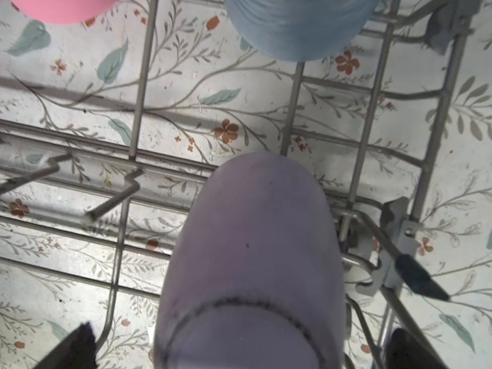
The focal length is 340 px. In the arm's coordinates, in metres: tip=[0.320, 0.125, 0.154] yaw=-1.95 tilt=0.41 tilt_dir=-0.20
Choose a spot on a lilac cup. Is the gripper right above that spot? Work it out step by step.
Lilac cup: at (246, 277)
Going straight down, the gripper lands at: (236, 346)
Error right in the picture ≈ 0.002 m
Error up in the picture ≈ 0.019 m
Picture right, in the arm's axes = (cos(yaw), sin(yaw)) = (cos(-1.95), sin(-1.95)) = (-0.370, -0.929)
Picture up, in the arm's axes = (-sin(yaw), cos(yaw)) = (0.929, -0.370)
Move = error right × picture right + error up × picture up = 0.002 × (-0.370, -0.929) + 0.019 × (0.929, -0.370) = (0.017, -0.009) m
Goal = tip + move = (0.320, 0.125) + (0.017, -0.009) = (0.337, 0.116) m
Length of the move = √(0.017² + (-0.009)²) = 0.019 m
Lined up (within 0.02 m)? 0.019 < 0.02, so yes
